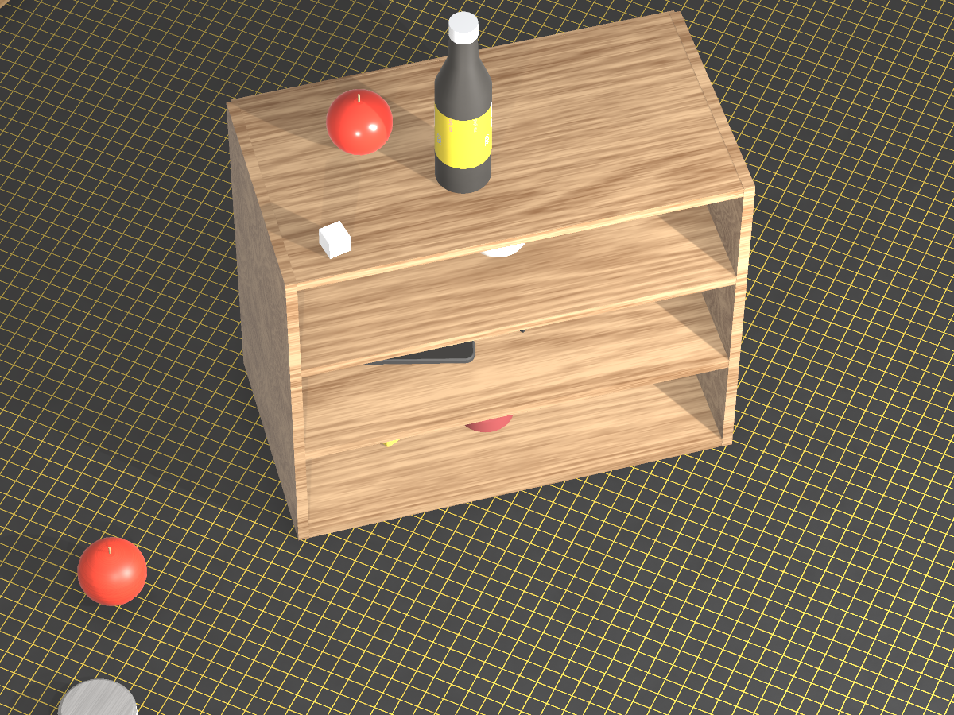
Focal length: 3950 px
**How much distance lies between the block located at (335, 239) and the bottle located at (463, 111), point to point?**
0.6 ft.

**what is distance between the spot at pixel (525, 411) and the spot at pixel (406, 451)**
0.6 ft.

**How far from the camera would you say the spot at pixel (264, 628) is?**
14.3 ft.

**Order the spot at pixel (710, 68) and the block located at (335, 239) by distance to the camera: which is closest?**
The block located at (335, 239).

